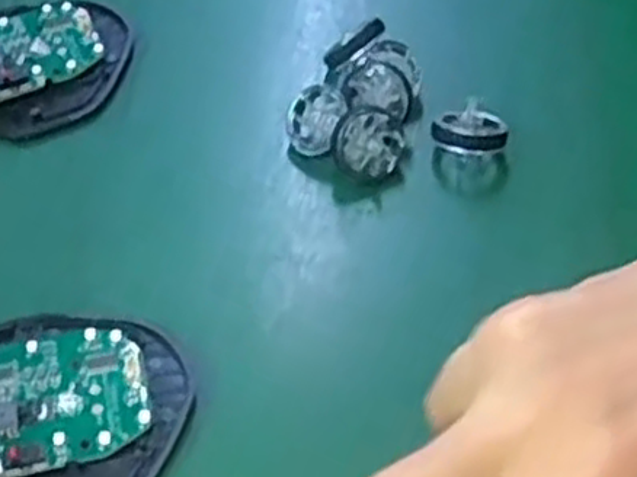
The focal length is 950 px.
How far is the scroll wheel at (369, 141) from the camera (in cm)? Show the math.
Edge pixels: (331, 146), (406, 145)
True span ≈ 2.7 cm
Span in pixels = √((406 - 331)² + (146 - 145)²) = 75 px
Distance = focal length · true span / span in pixels = 950 · 2.7 / 75 = 34.2 cm
